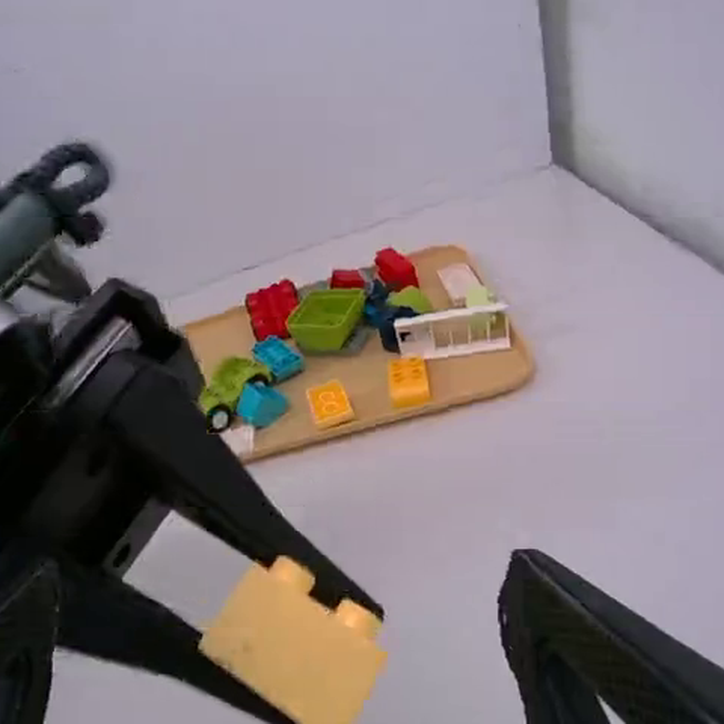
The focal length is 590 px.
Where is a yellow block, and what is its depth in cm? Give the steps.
Position in the image: (408, 376)
Edge pixels: (389, 384), (427, 379)
Span in pixels = √((427 - 389)² + (384 - 379)²) = 38 px
Physical span ≈ 3.1 cm
Depth = focal length · physical span / span in pixels = 590 · 3.1 / 38 = 48.1 cm
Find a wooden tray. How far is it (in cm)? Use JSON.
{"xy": [462, 380], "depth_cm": 50.7}
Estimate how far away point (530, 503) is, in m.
0.394
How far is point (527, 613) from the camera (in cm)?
8.6
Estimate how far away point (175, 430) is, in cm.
13.9
